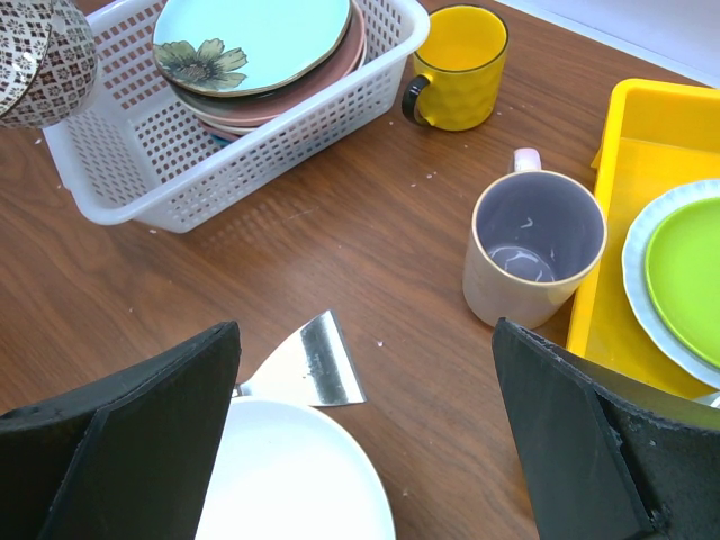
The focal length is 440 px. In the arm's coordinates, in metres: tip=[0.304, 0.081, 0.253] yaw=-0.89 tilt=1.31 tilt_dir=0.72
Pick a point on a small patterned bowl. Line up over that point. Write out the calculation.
Small patterned bowl: pixel (48, 56)
Spot straight below the gripper: (405, 418)
Gap right in the picture ≈ -0.191 m
Gap up in the picture ≈ 0.179 m
Picture right, in the arm's axes = (cos(yaw), sin(yaw)) = (cos(-0.89), sin(-0.89)) = (0.629, -0.777)
Picture up, in the arm's axes = (-sin(yaw), cos(yaw)) = (0.777, 0.629)
Move = gap right * picture right + gap up * picture up = -0.191 * (0.629, -0.777) + 0.179 * (0.777, 0.629) = (0.019, 0.261) m
New position = tip + move = (0.304, 0.081) + (0.019, 0.261) = (0.323, 0.342) m
Length of the move = sqrt(0.019^2 + 0.261^2) = 0.262 m
Lined up before the move (within 0.02 m)? 0.262 >= 0.02, so no
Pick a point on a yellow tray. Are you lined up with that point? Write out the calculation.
Yellow tray: pixel (660, 137)
Spot straight below the gripper: (405, 418)
Gap right in the picture ≈ 0.253 m
Gap up in the picture ≈ 0.248 m
Picture right, in the arm's axes = (cos(yaw), sin(yaw)) = (cos(-0.89), sin(-0.89)) = (0.629, -0.777)
Picture up, in the arm's axes = (-sin(yaw), cos(yaw)) = (0.777, 0.629)
Move = gap right * picture right + gap up * picture up = 0.253 * (0.629, -0.777) + 0.248 * (0.777, 0.629) = (0.352, -0.041) m
New position = tip + move = (0.304, 0.081) + (0.352, -0.041) = (0.656, 0.040) m
Length of the move = sqrt(0.352^2 + (-0.041)^2) = 0.354 m
Lined up (within 0.02 m)? 0.354 >= 0.02, so no
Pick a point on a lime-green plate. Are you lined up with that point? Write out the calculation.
Lime-green plate: pixel (683, 246)
Spot straight below the gripper: (405, 418)
Gap right in the picture ≈ 0.232 m
Gap up in the picture ≈ 0.124 m
Picture right, in the arm's axes = (cos(yaw), sin(yaw)) = (cos(-0.89), sin(-0.89)) = (0.629, -0.777)
Picture up, in the arm's axes = (-sin(yaw), cos(yaw)) = (0.777, 0.629)
Move = gap right * picture right + gap up * picture up = 0.232 * (0.629, -0.777) + 0.124 * (0.777, 0.629) = (0.242, -0.102) m
New position = tip + move = (0.304, 0.081) + (0.242, -0.102) = (0.546, -0.021) m
Length of the move = sqrt(0.242^2 + (-0.102)^2) = 0.263 m
Lined up (within 0.02 m)? 0.263 >= 0.02, so no
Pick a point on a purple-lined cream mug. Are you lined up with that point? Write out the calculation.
Purple-lined cream mug: pixel (538, 230)
Spot straight below the gripper: (405, 418)
Gap right in the picture ≈ 0.113 m
Gap up in the picture ≈ 0.133 m
Picture right, in the arm's axes = (cos(yaw), sin(yaw)) = (cos(-0.89), sin(-0.89)) = (0.629, -0.777)
Picture up, in the arm's axes = (-sin(yaw), cos(yaw)) = (0.777, 0.629)
Move = gap right * picture right + gap up * picture up = 0.113 * (0.629, -0.777) + 0.133 * (0.777, 0.629) = (0.174, -0.004) m
New position = tip + move = (0.304, 0.081) + (0.174, -0.004) = (0.478, 0.077) m
Length of the move = sqrt(0.174^2 + (-0.004)^2) = 0.174 m
Lined up (within 0.02 m)? 0.174 >= 0.02, so no
